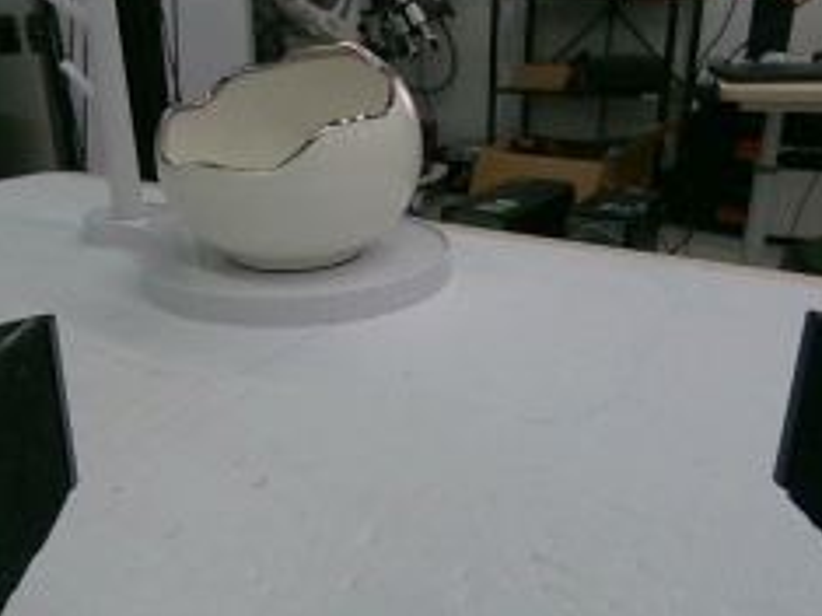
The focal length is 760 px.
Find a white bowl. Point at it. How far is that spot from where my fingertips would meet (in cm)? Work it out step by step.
Where the fingertips would meet: at (402, 358), depth ≈ 11.2 cm
White bowl: at (285, 124), depth ≈ 42.7 cm
Forward = object depth - fingertip depth = 42.7 - 11.2 = 31.5 cm
Right of the fingertips ≈ -4.1 cm
Down from the fingertips ≈ -11.3 cm
Straight-line distance = sqrt(forward^2 + right^2 + down^2) = sqrt(31.5^2 + (-4.1)^2 + (-11.3)^2) = 33.7 cm
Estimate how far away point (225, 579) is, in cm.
19.3
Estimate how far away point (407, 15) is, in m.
3.154
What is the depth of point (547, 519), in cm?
21.1
